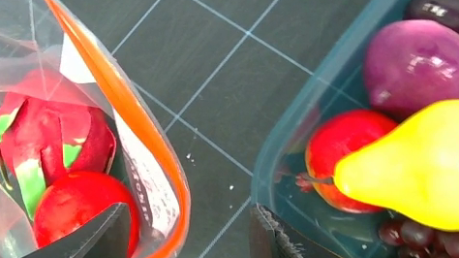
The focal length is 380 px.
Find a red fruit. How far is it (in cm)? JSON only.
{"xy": [77, 197], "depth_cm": 27.0}
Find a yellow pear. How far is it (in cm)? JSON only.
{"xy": [435, 170], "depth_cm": 18.9}
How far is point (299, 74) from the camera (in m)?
0.35
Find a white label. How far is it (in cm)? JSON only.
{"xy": [148, 173], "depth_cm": 20.5}
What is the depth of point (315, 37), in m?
0.36
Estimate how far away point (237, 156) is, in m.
0.35
